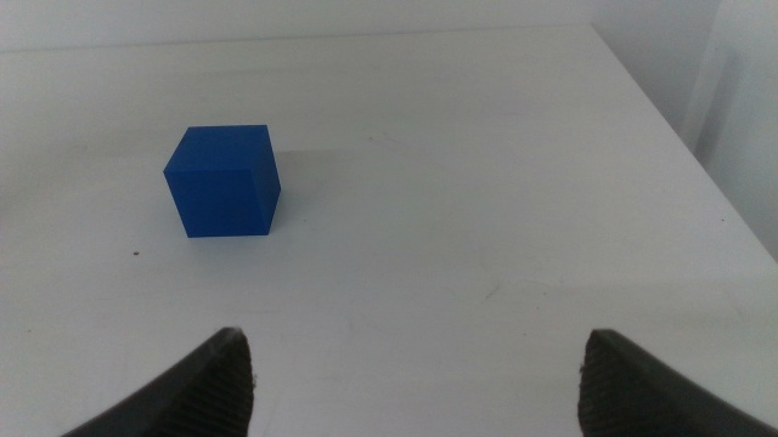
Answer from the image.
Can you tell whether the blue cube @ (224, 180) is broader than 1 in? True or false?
True

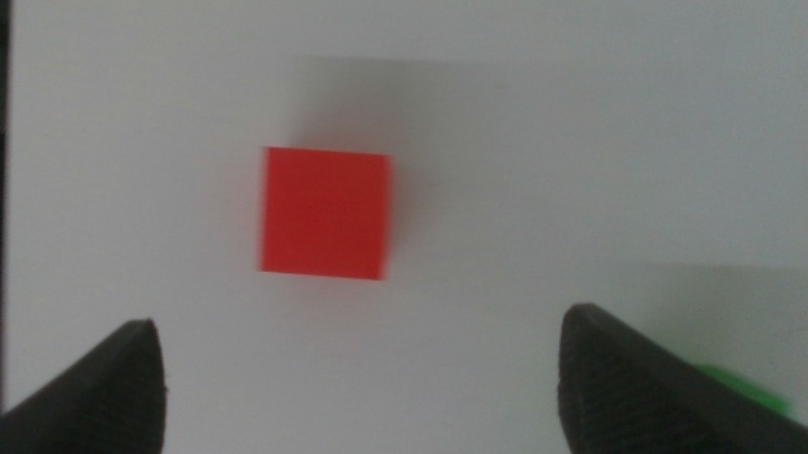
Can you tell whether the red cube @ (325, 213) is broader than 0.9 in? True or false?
True

